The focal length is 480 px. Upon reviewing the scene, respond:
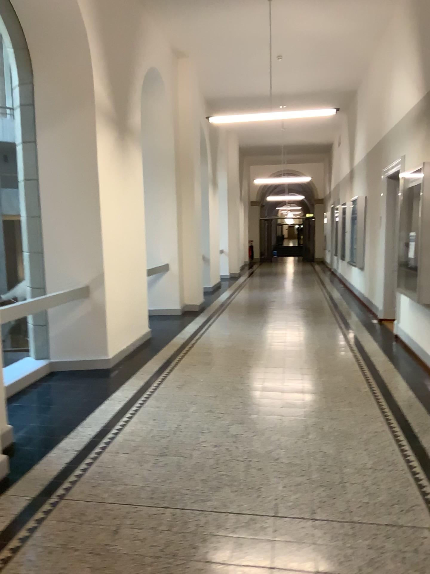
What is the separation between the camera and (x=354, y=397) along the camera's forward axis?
4.32 m

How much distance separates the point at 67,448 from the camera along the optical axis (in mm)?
3408

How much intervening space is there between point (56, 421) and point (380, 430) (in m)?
2.55

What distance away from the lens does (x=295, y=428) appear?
368 centimetres

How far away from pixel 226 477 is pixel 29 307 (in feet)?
7.68

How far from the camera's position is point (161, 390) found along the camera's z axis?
4586 millimetres

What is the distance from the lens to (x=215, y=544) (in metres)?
2.34

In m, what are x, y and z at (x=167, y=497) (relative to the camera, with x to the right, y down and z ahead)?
(-0.27, 1.22, 2.74)

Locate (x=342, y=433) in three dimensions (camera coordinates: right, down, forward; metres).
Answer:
(0.95, 1.10, 3.58)

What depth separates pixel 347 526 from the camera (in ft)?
8.05

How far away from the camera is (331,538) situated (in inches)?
93.4

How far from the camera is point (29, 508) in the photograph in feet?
8.74

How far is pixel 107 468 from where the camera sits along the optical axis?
3105mm

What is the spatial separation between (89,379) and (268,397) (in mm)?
1877

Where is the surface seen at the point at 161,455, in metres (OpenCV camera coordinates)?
(-0.37, 1.16, 3.27)
